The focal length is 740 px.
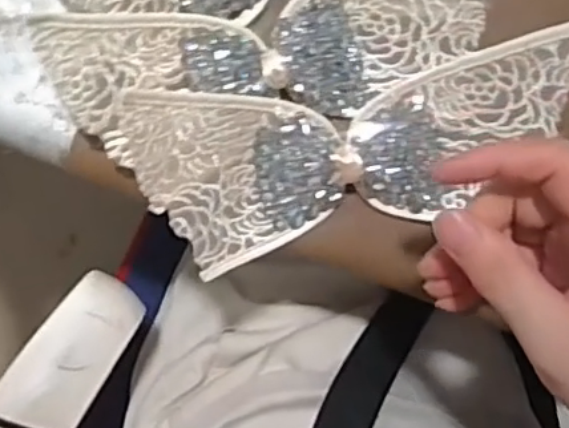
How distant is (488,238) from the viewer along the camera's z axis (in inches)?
10.65

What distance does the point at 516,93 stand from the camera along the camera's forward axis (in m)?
0.356

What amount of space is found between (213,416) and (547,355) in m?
0.244

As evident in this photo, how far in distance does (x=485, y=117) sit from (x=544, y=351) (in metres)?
0.137

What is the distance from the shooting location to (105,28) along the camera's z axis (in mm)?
333

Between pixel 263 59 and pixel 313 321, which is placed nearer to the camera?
pixel 263 59

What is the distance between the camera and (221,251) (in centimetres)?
37.3

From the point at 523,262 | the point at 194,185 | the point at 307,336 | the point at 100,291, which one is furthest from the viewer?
the point at 307,336

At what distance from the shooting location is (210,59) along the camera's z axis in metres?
0.348

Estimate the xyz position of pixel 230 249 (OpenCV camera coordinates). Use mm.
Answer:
(-27, 18, 375)

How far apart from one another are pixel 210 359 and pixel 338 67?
0.233 meters

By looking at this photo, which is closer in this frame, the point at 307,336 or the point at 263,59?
the point at 263,59

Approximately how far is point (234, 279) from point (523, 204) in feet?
0.905

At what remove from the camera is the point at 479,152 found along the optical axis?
27.2 centimetres

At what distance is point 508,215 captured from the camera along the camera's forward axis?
11.40 inches

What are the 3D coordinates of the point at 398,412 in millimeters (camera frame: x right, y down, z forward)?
(67, 118, 444)

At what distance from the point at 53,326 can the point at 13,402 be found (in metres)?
0.049

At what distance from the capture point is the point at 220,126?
35.2 cm

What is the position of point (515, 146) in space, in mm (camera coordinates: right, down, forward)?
(82, -24, 266)

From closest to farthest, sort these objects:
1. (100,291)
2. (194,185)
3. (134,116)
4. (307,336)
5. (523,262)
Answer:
(523,262) < (134,116) < (194,185) < (100,291) < (307,336)

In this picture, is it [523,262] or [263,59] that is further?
[263,59]

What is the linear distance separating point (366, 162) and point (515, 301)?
113 mm

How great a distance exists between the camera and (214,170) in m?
0.360
